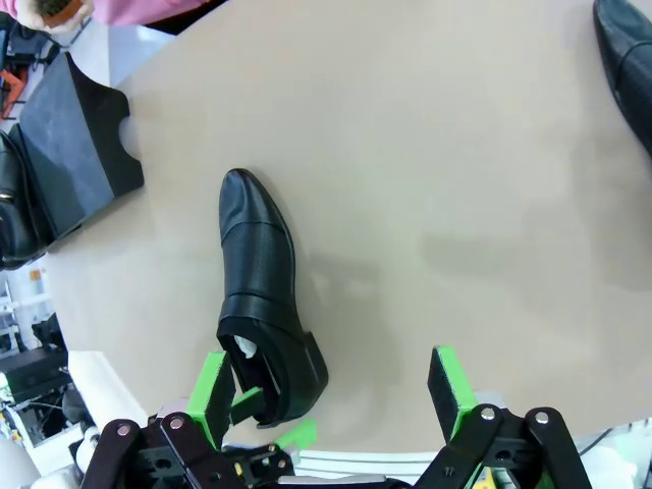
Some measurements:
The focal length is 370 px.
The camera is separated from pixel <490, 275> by 320 mm.
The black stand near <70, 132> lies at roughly 431 mm from the camera.
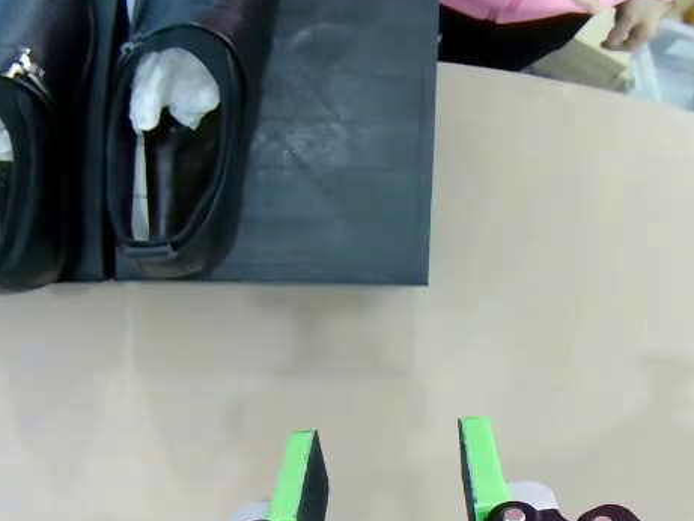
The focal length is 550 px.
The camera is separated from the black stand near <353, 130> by 356 mm.
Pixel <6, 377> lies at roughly 386 mm from the camera.
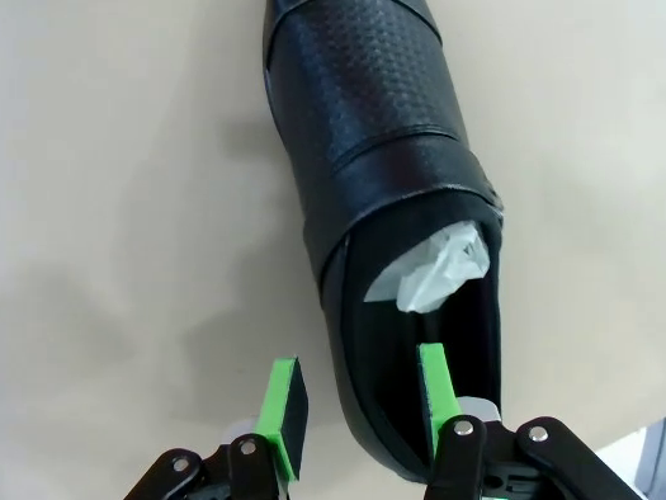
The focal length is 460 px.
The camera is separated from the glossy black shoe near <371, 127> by 154 mm.
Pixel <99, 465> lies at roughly 226 mm from the camera.
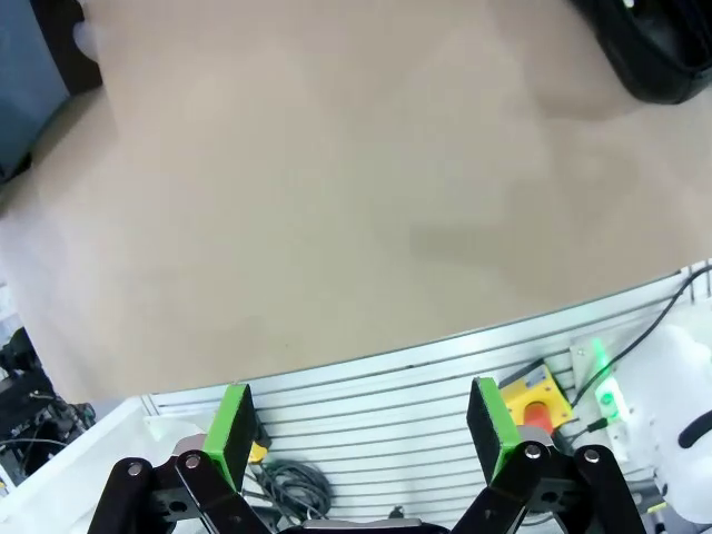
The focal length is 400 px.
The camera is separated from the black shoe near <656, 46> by 195 mm.
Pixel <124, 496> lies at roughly 74 mm from the camera.
